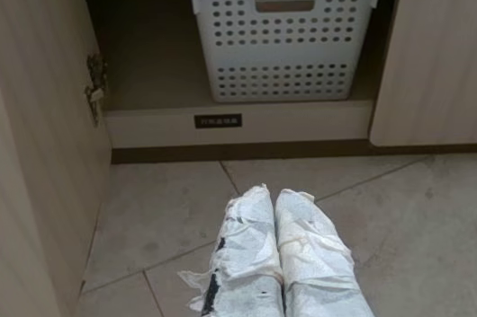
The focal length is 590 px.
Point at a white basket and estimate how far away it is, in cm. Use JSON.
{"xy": [281, 56], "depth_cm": 85.6}
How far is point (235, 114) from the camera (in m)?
0.876
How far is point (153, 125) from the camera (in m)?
0.895
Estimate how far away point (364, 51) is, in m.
0.904
